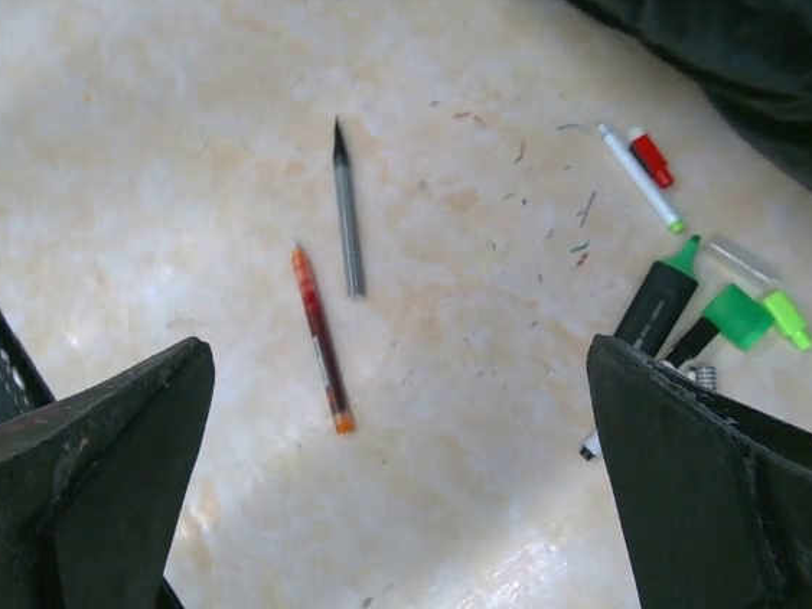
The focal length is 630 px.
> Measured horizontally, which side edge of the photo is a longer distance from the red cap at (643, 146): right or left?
Left
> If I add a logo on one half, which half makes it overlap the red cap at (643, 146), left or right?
Right
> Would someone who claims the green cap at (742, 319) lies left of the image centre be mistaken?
Yes
